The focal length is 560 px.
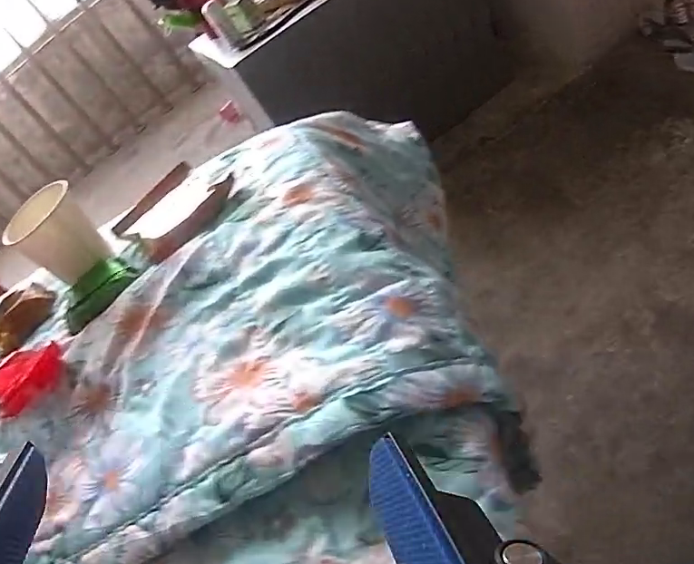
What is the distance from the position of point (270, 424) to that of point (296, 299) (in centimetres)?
8.9

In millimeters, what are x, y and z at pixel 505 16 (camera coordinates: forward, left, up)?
(1236, -424, 640)

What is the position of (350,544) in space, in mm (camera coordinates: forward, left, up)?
(223, -6, -112)

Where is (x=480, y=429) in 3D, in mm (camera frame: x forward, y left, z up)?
(259, -67, -69)

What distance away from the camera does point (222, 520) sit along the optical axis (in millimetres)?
253

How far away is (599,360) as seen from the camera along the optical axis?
75.1cm

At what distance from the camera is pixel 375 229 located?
37.1 centimetres

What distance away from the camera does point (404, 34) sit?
1.066 metres

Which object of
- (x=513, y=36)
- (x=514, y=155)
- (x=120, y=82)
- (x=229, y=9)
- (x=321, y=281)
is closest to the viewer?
(x=321, y=281)

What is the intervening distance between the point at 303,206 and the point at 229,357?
0.124m

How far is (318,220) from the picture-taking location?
37.0 centimetres

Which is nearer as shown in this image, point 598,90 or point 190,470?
point 190,470

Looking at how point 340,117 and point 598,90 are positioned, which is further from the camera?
point 598,90

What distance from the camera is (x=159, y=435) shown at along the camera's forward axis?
29.2cm

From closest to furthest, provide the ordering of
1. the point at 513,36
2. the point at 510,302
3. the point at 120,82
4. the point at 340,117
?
the point at 340,117 → the point at 510,302 → the point at 513,36 → the point at 120,82

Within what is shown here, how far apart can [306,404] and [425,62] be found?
1.024 meters

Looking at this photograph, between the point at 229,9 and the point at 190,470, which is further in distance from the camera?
the point at 229,9

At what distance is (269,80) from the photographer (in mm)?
988

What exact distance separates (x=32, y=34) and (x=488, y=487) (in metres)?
2.323

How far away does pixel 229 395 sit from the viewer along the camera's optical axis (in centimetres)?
29.3

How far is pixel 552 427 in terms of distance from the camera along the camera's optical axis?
72.1 cm

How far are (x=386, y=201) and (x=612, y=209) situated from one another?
599mm

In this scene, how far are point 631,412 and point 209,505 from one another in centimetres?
63.4
